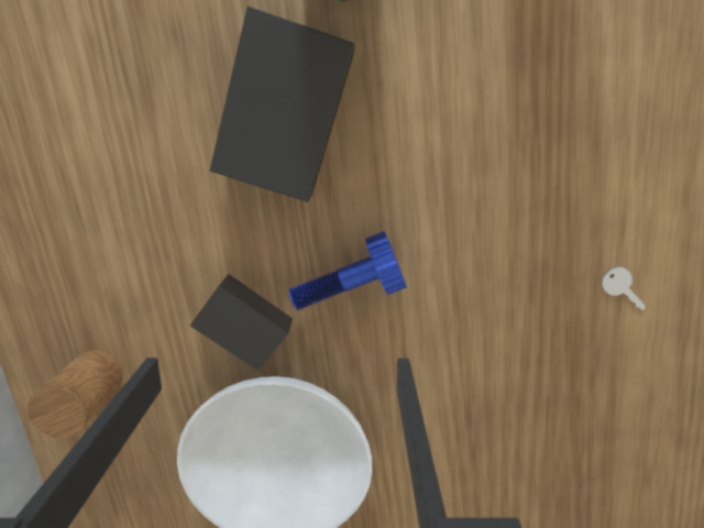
measured depth of the box at column 281, row 105 - 31.9 cm
camera depth of the block at column 242, row 322 - 38.1 cm
less depth (the cylinder at column 75, row 394 vs the bowl at column 274, row 457) - the cylinder
d(the block at column 242, row 322, the bolt at column 354, row 275) - 9.9 cm
nearest to cam (point column 685, row 386|the bolt at column 354, row 275) - the bolt at column 354, row 275
distance from the bowl at column 274, row 457 to the key at column 619, row 284 - 34.6 cm
the cylinder at column 75, row 394 distance from the box at column 281, row 105 - 27.0 cm
